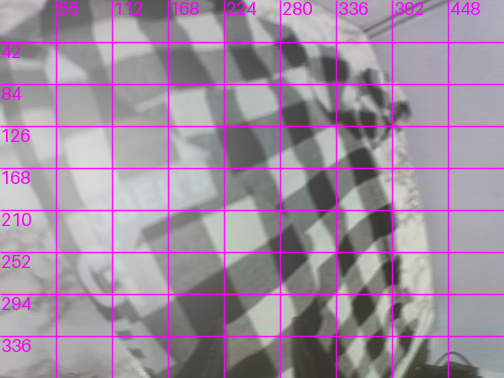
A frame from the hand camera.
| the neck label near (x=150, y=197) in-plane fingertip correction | 62 mm left / 26 mm up |
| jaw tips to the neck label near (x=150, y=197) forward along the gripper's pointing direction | 67 mm |
